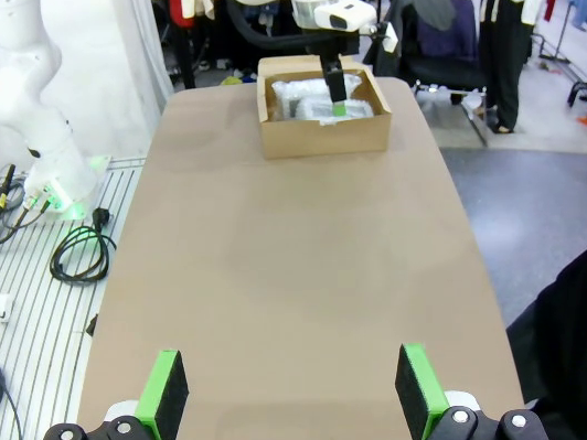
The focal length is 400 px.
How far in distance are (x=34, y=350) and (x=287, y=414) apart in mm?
537

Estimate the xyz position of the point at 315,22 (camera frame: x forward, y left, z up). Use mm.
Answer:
(573, -34, 306)

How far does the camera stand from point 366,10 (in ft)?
1.830

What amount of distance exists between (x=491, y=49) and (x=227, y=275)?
2160 mm

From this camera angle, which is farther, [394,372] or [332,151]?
[332,151]

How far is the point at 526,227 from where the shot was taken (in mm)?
1775

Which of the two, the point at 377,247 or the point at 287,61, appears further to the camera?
the point at 287,61

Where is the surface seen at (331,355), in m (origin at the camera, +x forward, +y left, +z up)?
(0.498, -0.050, -0.174)

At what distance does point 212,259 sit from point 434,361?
0.358m

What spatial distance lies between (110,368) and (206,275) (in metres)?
0.200

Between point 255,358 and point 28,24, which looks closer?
point 255,358

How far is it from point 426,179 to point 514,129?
6.815 ft

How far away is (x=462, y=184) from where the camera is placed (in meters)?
1.988

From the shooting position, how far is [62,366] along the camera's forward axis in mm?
623

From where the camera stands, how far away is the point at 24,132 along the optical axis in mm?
706

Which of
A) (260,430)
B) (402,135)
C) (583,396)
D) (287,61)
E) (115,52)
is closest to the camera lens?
(260,430)

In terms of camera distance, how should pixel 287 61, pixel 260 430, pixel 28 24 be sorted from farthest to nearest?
1. pixel 287 61
2. pixel 28 24
3. pixel 260 430

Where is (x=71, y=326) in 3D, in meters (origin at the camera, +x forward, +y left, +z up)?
(0.680, 0.432, -0.203)

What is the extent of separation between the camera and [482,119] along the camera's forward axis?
2.364 meters

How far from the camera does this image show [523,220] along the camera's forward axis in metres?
1.808

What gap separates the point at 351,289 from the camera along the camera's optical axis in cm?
56.4

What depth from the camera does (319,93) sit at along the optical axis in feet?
2.591

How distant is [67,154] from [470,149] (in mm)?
2082
